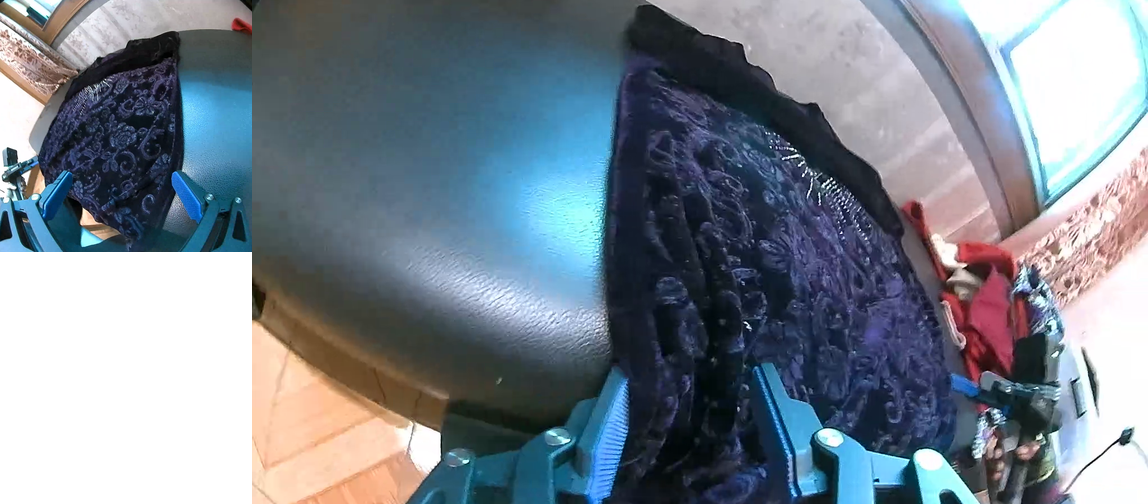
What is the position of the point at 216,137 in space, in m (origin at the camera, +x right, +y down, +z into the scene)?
(0.116, 0.012, 0.120)

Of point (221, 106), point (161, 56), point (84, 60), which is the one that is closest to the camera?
point (221, 106)

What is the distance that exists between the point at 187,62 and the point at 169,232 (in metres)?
0.322

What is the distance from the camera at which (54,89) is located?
0.771 m

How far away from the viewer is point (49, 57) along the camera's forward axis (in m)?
0.535

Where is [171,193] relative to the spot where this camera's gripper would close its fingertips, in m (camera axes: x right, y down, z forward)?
(0.055, 0.030, -0.012)

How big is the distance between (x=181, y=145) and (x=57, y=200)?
14.8 cm

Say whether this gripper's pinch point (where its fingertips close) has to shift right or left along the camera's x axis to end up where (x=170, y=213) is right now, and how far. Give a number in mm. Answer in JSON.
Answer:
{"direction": "right", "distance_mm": 54}

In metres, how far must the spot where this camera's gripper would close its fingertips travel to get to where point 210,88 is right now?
0.190

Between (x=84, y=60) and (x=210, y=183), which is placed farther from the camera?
(x=84, y=60)

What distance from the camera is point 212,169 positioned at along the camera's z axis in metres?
0.104

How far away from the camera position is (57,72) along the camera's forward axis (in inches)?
26.12

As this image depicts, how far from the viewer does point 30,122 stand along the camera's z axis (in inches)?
46.97

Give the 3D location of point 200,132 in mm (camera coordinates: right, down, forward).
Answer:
(99, 7, 136)

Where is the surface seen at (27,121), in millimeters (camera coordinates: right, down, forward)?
(-1276, -85, 1155)

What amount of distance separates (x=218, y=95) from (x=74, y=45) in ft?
2.379

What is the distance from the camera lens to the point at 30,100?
1.144m

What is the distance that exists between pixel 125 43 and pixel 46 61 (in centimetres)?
49.2

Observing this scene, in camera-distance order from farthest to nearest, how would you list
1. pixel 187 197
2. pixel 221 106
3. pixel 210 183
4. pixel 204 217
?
pixel 221 106 → pixel 210 183 → pixel 187 197 → pixel 204 217

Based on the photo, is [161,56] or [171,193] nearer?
[171,193]

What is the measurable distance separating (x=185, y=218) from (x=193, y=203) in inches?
2.29

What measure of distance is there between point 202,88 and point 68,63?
30.08 inches

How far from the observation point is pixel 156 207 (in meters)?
0.113

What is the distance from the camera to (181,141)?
14.4 cm

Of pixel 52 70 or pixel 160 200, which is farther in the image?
pixel 52 70

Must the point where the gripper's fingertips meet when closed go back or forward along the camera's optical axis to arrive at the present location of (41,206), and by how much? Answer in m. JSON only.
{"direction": "back", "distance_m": 0.081}

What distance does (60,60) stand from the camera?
586 mm
